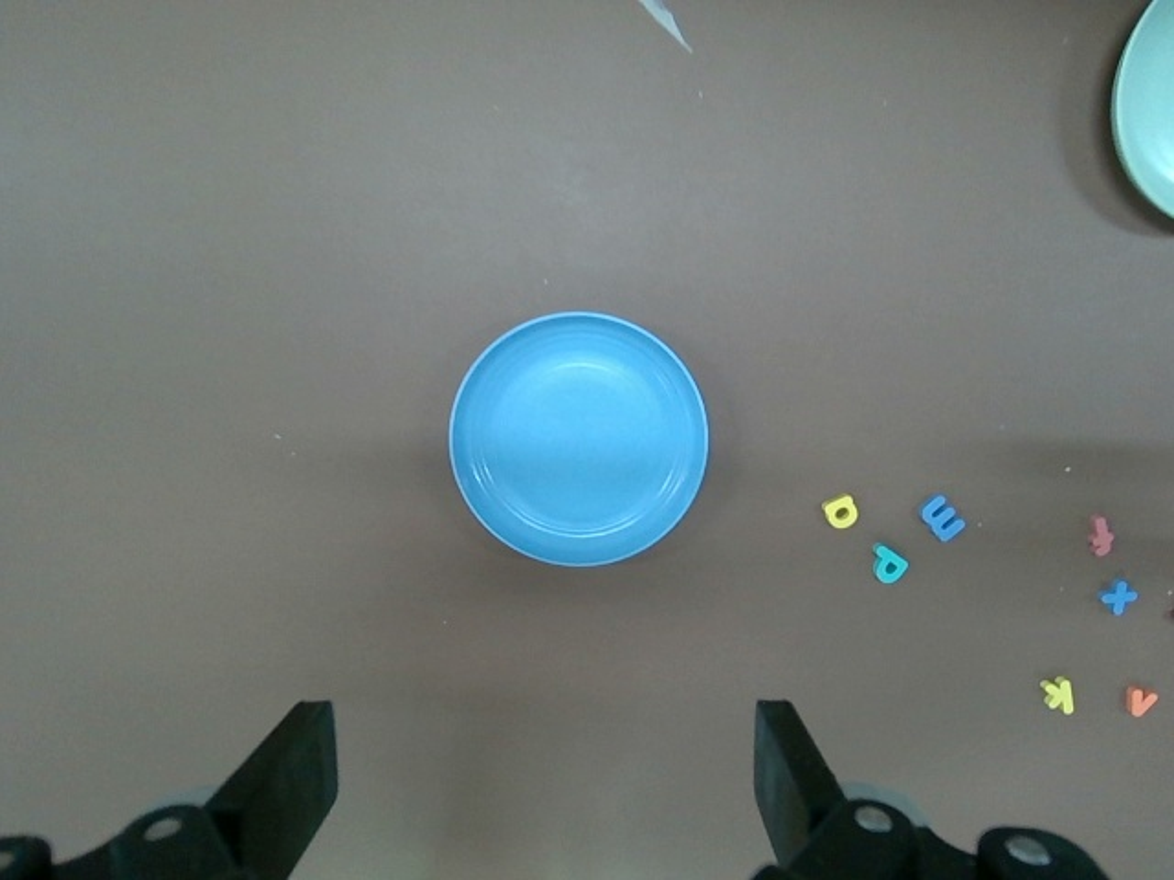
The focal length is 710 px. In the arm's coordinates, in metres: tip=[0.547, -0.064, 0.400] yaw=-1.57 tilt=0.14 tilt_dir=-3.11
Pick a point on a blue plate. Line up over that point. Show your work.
Blue plate: at (576, 429)
Going straight down, the gripper lands at: (577, 412)
Gap right in the picture ≈ -0.001 m
Gap up in the picture ≈ -0.014 m
Picture right, in the arm's axes = (cos(yaw), sin(yaw)) = (cos(-1.57), sin(-1.57)) = (0.001, -1.000)
Picture up, in the arm's axes = (-sin(yaw), cos(yaw)) = (1.000, 0.001)
Move = gap right · picture right + gap up · picture up = -0.001 · (0.001, -1.000) + (-0.014) · (1.000, 0.001) = (-0.014, 0.001) m
Goal = tip + move = (0.547, -0.064) + (-0.014, 0.001) = (0.533, -0.063) m
Distance to move = √((-0.014)² + 0.001²) = 0.014 m
Lined up to begin with (within 0.02 m)? 0.014 < 0.02, so yes
